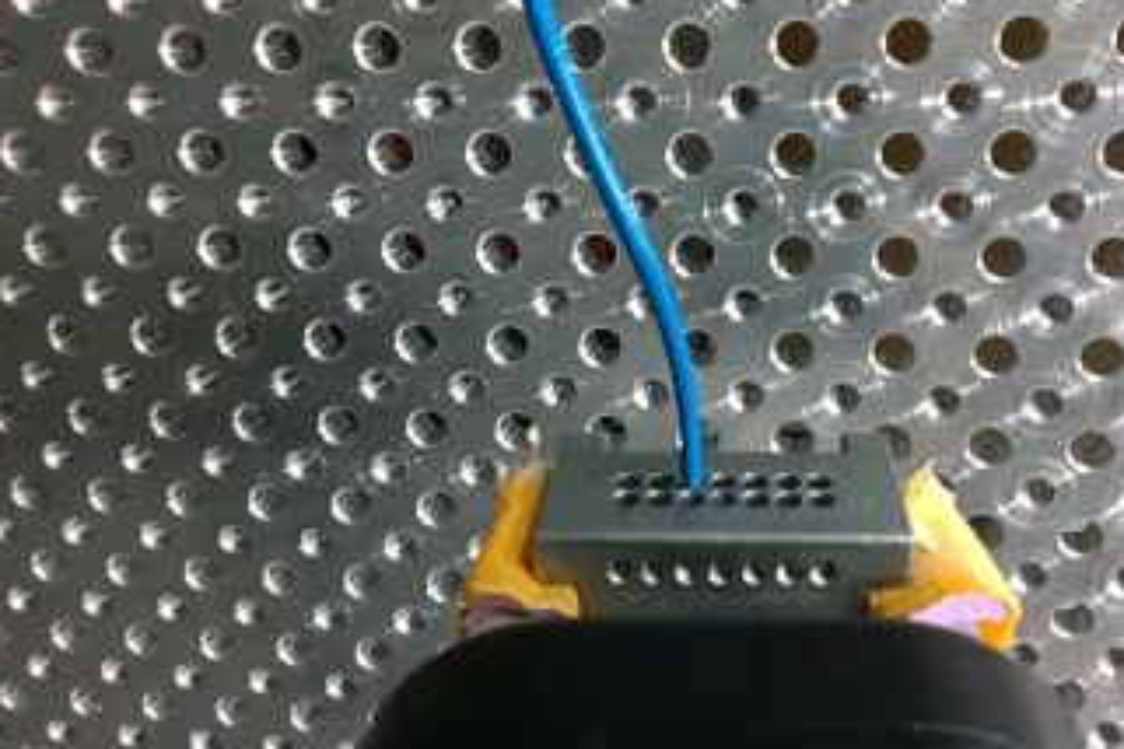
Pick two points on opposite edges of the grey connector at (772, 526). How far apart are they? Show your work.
Real size ≈ 4.3 cm
Edge pixels: (537, 526), (908, 526)
Size in the image = 908 - 537 = 371 px
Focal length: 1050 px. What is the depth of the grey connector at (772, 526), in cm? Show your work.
Distance from the camera = focal length · real size / size in the image = 1050 · 4.3 / 371 = 12.2 cm
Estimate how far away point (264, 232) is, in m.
0.220
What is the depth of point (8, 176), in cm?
22.3
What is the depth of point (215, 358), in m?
0.232
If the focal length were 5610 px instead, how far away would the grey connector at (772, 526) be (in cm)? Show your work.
Distance from the camera = focal length · real size / size in the image = 5610 · 4.3 / 371 = 65.0 cm
